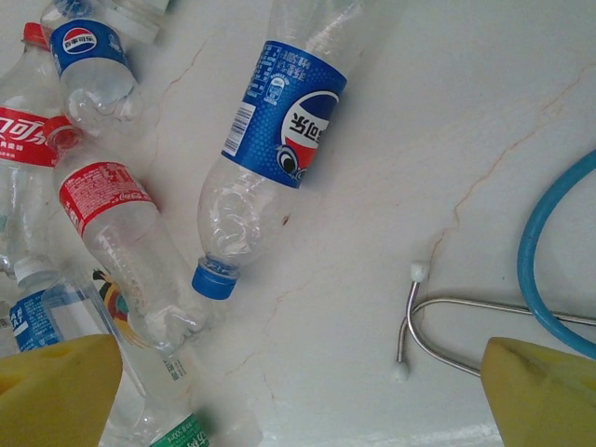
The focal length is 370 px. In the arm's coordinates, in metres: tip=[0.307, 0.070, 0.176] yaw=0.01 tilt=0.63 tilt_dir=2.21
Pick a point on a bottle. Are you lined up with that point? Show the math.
Bottle: at (315, 44)
Going straight down, the gripper lands at: (397, 280)
Error right in the image ≈ -0.039 m
Error up in the image ≈ 0.142 m
Image right, in the arm's axes = (cos(yaw), sin(yaw)) = (cos(0.01), sin(0.01)) = (1.000, 0.010)
Image up, in the arm's axes = (-sin(yaw), cos(yaw)) = (-0.010, 1.000)
Move = error right * image right + error up * image up = -0.039 * (1.000, 0.010) + 0.142 * (-0.010, 1.000) = (-0.040, 0.142) m
New position = tip + move = (0.307, 0.070) + (-0.040, 0.142) = (0.267, 0.212) m
Length of the move = sqrt((-0.040)^2 + 0.142^2) = 0.148 m
Lined up (within 0.02 m)? 0.148 >= 0.02, so no
